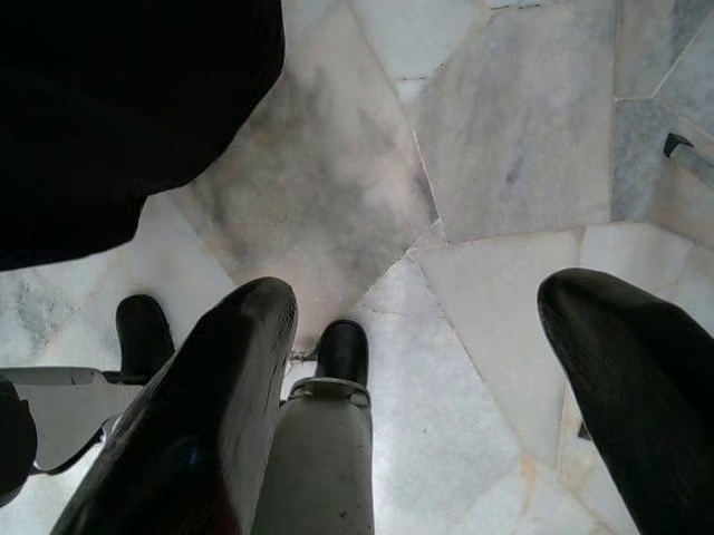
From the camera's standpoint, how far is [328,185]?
61.7cm

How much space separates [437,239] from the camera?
616 mm

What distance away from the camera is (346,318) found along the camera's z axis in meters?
0.623

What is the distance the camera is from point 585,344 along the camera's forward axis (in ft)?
0.269

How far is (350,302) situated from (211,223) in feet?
0.726

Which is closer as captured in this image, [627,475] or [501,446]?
[627,475]

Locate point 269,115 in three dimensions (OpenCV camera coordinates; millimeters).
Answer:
(-120, -203, 616)

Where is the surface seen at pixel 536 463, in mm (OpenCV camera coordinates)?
(251, 281, 628)

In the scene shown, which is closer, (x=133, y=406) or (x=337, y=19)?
(x=133, y=406)

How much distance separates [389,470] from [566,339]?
60.6 centimetres

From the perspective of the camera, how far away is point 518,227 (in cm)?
61.5

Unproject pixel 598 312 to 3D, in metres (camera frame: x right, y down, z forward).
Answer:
(0.042, 0.009, 0.078)

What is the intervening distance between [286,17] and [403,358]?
494 mm

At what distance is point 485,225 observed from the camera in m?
0.615

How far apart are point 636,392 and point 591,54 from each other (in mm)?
676

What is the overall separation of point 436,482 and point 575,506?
0.199 m

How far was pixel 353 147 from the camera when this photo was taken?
2.018ft

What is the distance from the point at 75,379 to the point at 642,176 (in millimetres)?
709

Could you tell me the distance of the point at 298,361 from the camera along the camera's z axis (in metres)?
0.628

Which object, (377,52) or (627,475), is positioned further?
(377,52)

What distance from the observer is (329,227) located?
61.9 cm
